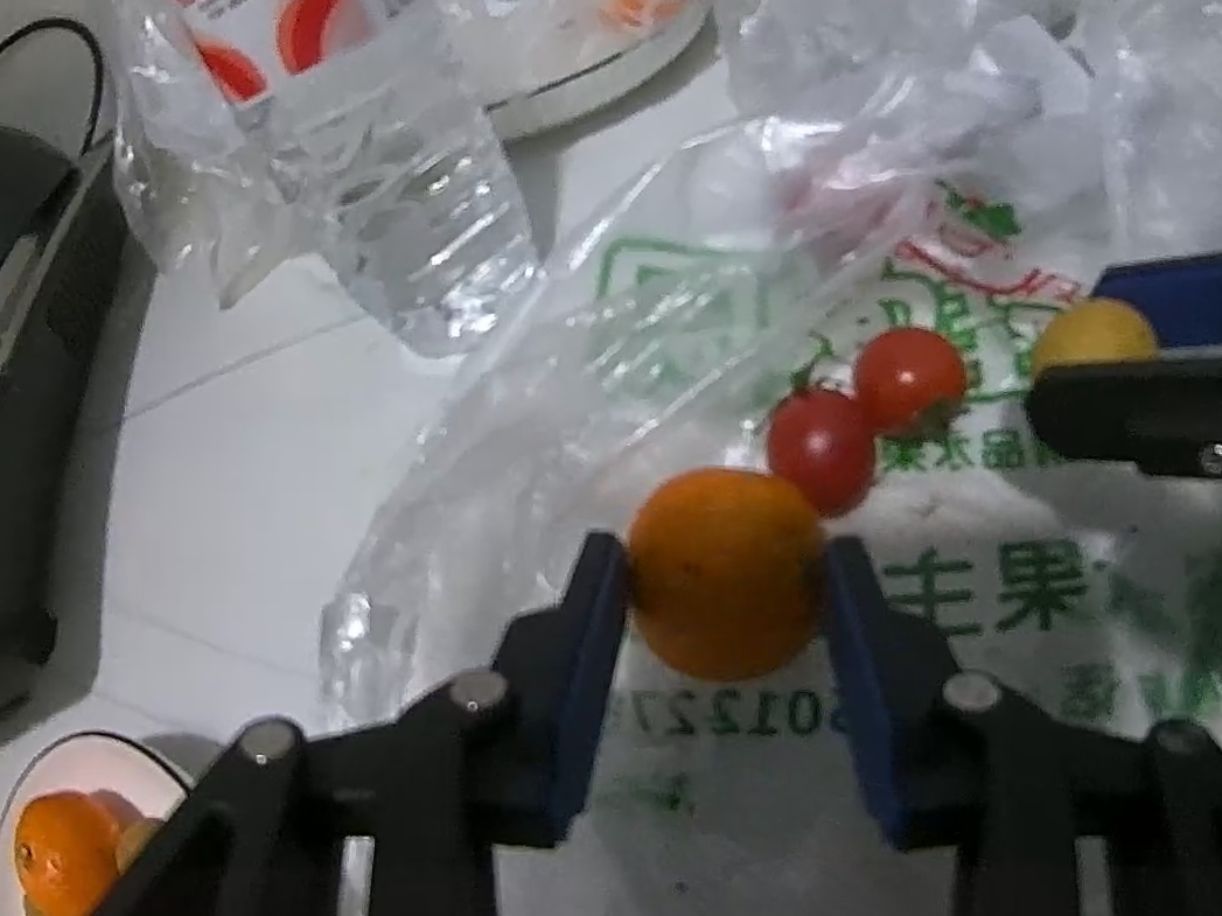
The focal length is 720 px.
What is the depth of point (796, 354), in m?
0.183
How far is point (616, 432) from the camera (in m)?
0.169
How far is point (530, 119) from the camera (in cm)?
27.5
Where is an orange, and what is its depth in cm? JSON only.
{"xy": [726, 544], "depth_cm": 11.8}
